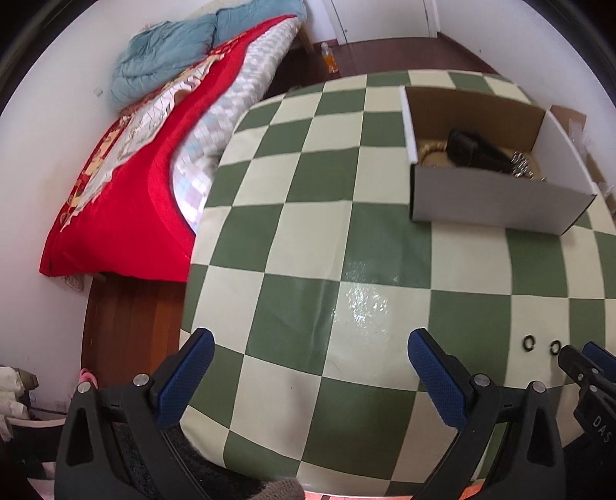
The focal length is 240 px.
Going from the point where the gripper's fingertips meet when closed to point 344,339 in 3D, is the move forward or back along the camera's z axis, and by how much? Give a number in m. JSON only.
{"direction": "forward", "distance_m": 0.050}

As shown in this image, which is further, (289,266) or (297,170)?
(297,170)

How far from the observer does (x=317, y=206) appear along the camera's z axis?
0.784ft

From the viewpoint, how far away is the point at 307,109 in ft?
1.06

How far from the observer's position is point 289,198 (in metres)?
0.26

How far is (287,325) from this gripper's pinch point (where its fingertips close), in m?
0.08

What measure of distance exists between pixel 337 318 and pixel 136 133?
0.97 m

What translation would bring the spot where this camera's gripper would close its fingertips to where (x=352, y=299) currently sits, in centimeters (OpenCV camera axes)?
(3.5, -0.3, 6.1)

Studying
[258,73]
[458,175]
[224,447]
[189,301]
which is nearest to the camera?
[458,175]

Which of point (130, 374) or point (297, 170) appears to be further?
point (130, 374)

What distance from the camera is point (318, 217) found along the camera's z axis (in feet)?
0.77

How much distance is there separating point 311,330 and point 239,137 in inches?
13.20

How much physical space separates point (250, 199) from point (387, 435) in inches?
11.16

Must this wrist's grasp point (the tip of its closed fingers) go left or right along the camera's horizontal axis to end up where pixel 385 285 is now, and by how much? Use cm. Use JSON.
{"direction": "right", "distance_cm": 6.2}

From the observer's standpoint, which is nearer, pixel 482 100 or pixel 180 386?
pixel 180 386

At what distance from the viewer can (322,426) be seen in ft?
0.51

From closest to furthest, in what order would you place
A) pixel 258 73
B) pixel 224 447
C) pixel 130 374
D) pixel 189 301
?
pixel 224 447
pixel 189 301
pixel 258 73
pixel 130 374

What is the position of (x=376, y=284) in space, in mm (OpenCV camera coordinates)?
(55, 20, 189)

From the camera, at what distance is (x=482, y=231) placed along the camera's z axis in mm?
172

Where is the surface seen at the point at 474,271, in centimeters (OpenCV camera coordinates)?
(13.8, 0.9, 16.3)

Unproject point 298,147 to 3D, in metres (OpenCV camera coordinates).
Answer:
(-0.015, -0.149, 0.287)

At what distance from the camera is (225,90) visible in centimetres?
46.2

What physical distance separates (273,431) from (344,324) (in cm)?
11.6

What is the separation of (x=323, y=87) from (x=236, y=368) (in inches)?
17.53

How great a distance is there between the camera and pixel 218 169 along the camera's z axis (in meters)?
0.33

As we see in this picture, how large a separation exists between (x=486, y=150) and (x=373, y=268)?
18.8cm

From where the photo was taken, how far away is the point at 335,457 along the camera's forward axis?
0.464 feet
